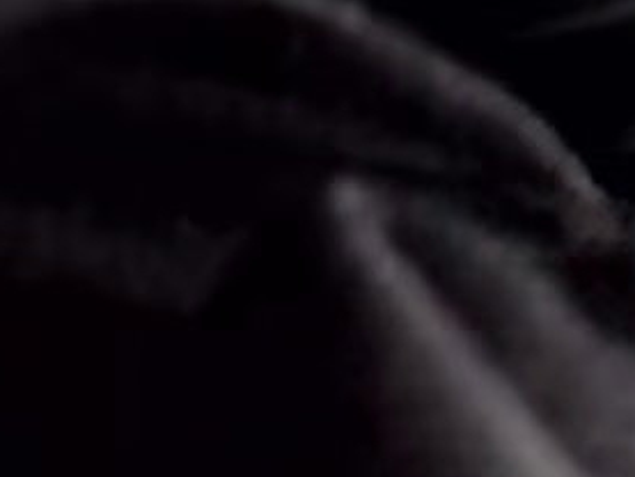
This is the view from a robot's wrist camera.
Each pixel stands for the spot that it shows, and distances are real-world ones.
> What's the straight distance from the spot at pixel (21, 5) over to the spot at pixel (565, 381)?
6.3 cm
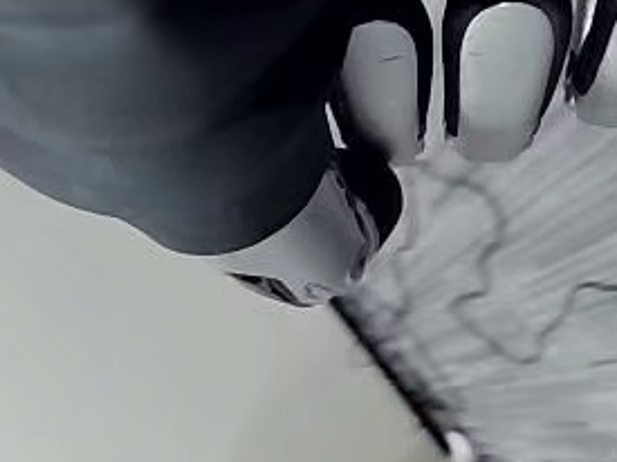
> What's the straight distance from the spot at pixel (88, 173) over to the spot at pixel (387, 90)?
5.9 cm
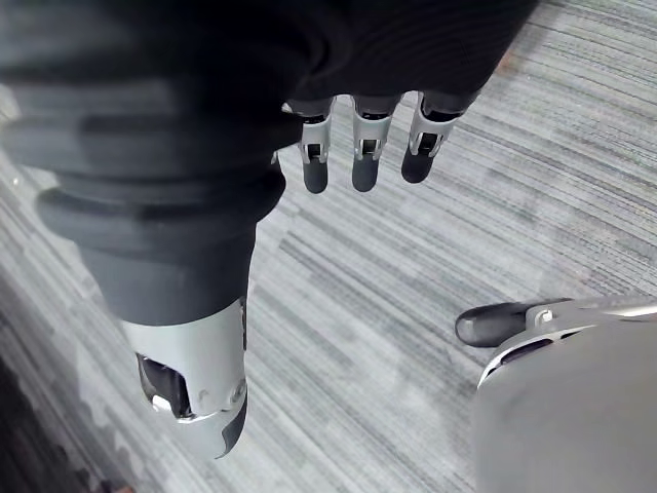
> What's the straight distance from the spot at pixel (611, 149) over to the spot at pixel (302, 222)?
57.4 cm
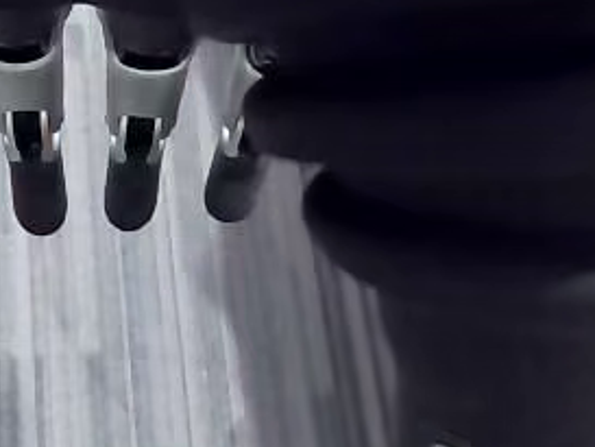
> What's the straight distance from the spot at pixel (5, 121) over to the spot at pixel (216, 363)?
49.5 cm
